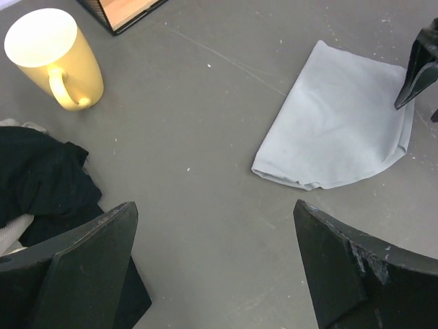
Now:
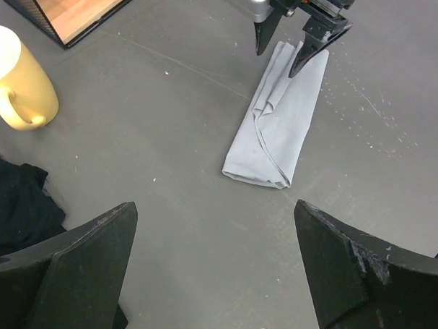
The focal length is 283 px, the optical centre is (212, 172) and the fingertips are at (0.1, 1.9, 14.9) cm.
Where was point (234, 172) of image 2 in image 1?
[263, 171]
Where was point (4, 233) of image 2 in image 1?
[46, 205]
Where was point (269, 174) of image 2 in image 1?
[298, 175]
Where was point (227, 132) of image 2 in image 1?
[260, 129]
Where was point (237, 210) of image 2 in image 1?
[264, 208]
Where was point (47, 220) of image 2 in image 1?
[85, 197]
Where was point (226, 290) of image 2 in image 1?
[249, 285]
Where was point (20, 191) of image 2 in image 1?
[63, 167]
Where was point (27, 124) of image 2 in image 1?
[75, 105]
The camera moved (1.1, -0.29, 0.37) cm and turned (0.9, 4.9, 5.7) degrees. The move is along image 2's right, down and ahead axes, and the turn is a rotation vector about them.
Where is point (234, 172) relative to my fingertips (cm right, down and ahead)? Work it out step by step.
In image 1: (263, 171)
Lens distortion: small
With the camera's turn undone = (263, 171) rotated by (-0.9, -4.9, -5.7) degrees = (238, 172)
Disparity in x = 238 - 234 = 4 px, too small to triangulate
Estimated depth ≈ 34.1 cm
Right of the camera = (x - centre x) * depth / focal length = (234 - 212) * 34.1 / 283 = 2.7 cm
Down from the camera = (y - centre y) * depth / focal length = (172 - 172) * 34.1 / 283 = 0.0 cm
Offset = (right, down, depth) - fingertips = (2.7, 0.0, 34.1) - (0.1, 1.9, 14.9) = (2.6, -1.9, 19.2) cm
Between the fingers? no
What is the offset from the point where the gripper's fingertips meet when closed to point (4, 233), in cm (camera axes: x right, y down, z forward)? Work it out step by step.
In image 1: (46, 205)
Lens distortion: small, but the parallax is too slight for a reliable depth
Estimated depth ≈ 28.9 cm
Right of the camera ≈ -21.5 cm
Down from the camera ≈ 6.3 cm
Offset = (right, down, depth) - fingertips = (-21.5, 6.3, 28.9) - (0.1, 1.9, 14.9) = (-21.6, 4.4, 14.0) cm
Between the fingers? no
